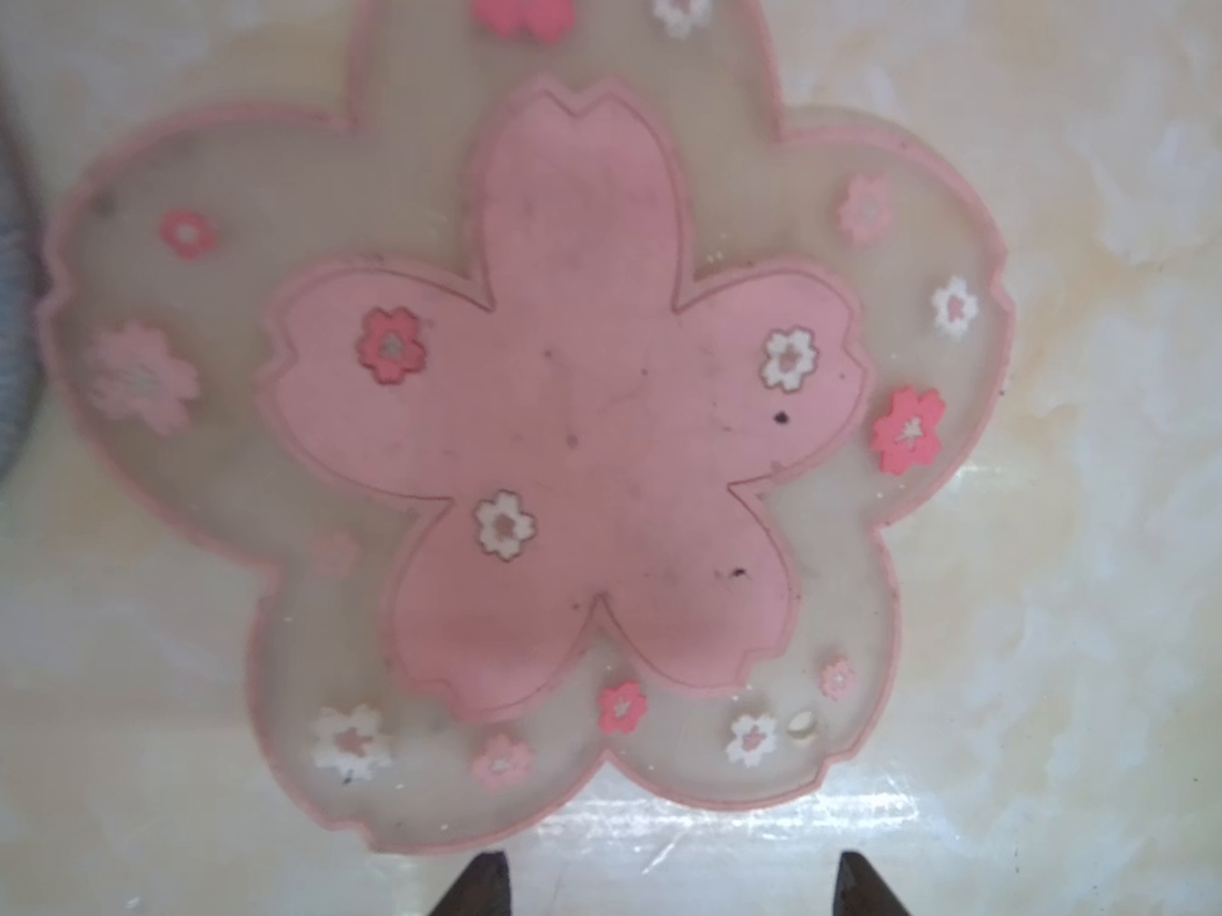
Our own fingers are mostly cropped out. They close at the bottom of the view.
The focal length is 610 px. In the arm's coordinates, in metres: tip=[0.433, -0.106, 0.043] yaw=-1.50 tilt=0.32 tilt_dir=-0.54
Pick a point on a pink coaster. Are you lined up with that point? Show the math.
Pink coaster: at (565, 424)
Where the gripper would land: (647, 771)
Offset right in the picture: about -0.013 m
Offset up in the picture: about 0.065 m
Picture right, in the arm's axes = (cos(yaw), sin(yaw)) = (cos(-1.50), sin(-1.50)) = (0.071, -0.997)
Picture up, in the arm's axes = (-sin(yaw), cos(yaw)) = (0.997, 0.071)
Move = offset right * picture right + offset up * picture up = -0.013 * (0.071, -0.997) + 0.065 * (0.997, 0.071) = (0.064, 0.018) m
Goal = tip + move = (0.433, -0.106) + (0.064, 0.018) = (0.497, -0.088) m
Distance to move = sqrt(0.064^2 + 0.018^2) = 0.066 m
Lined up (within 0.02 m)? 0.066 >= 0.02, so no
